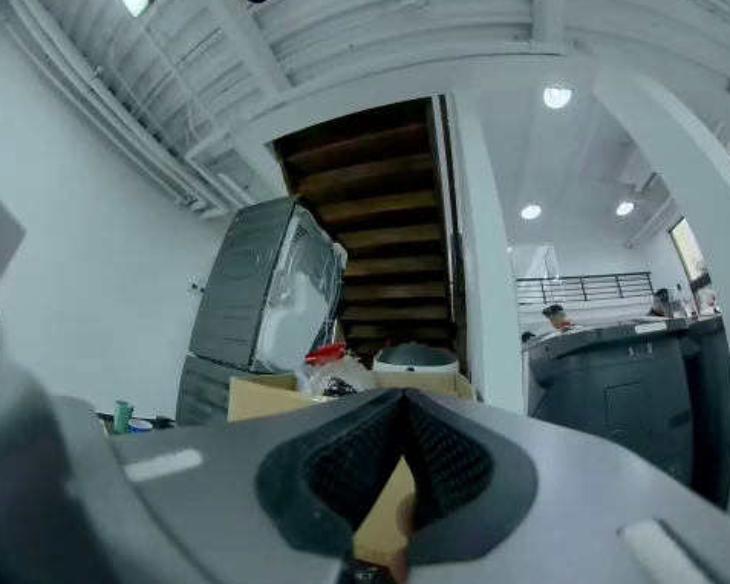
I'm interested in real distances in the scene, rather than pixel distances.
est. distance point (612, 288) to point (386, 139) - 7.3 m
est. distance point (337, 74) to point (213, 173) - 1.5 m
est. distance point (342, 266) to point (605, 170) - 6.3 m
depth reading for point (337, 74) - 1.0 m
